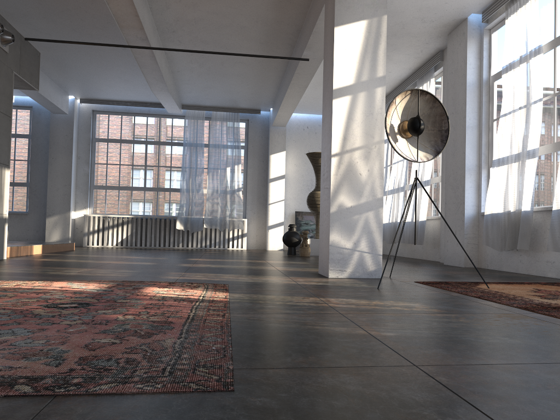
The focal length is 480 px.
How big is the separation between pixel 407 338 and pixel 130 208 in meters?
12.4

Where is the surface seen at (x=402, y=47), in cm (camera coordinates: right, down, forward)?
(189, -321, 897)

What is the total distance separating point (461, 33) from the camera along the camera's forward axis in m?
7.90

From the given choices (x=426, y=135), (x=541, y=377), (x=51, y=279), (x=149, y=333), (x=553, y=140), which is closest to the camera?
(x=541, y=377)

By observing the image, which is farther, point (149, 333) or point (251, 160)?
point (251, 160)

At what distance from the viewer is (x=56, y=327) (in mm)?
2157

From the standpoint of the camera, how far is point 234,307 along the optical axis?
293 cm

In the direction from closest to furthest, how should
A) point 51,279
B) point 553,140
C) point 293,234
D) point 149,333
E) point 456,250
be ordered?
point 149,333 → point 51,279 → point 553,140 → point 456,250 → point 293,234

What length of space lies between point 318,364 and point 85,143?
13.3 metres

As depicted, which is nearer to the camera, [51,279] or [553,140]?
[51,279]

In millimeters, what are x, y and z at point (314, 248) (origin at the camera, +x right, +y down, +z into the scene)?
(311, 615, 10658)

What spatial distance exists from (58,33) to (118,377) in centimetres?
905

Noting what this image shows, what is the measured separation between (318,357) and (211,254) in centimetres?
846

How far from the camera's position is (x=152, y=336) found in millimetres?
2028

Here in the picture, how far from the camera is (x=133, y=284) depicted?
3.87m

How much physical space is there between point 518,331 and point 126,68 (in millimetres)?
10231

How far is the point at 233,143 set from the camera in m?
13.7

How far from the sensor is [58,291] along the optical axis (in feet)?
10.9

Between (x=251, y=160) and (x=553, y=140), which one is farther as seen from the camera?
(x=251, y=160)

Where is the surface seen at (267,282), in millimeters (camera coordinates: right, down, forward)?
(-309, 572, 4476)

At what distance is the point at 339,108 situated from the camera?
5200 mm

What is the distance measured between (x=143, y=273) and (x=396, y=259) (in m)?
5.90

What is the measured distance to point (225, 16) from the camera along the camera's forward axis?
25.8 ft
